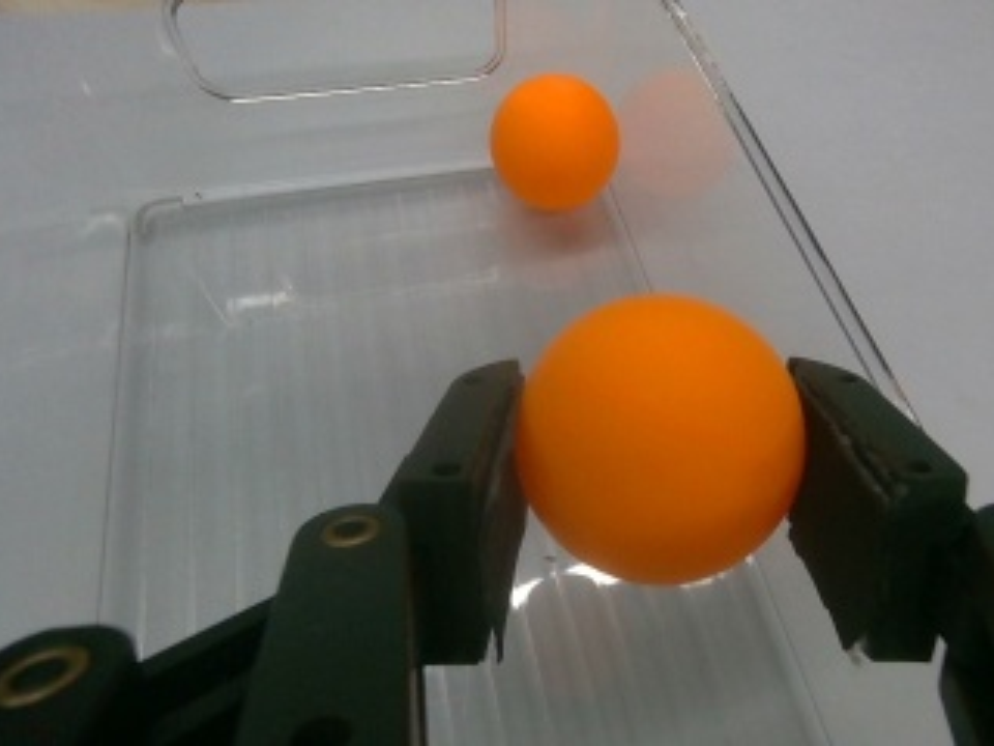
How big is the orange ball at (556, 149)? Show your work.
True span ≈ 3.9 cm
Edges: (556, 76), (556, 209)
Span in pixels = 209 − 76 = 133 px
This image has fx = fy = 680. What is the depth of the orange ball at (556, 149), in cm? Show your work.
Distance = focal length × true span ÷ span in pixels = 680 × 3.9 ÷ 133 = 19.9 cm
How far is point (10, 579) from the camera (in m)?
0.159
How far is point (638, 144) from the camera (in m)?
0.252
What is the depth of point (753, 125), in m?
0.264
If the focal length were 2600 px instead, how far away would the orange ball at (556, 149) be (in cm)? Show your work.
Distance = focal length × true span ÷ span in pixels = 2600 × 3.9 ÷ 133 = 76.2 cm
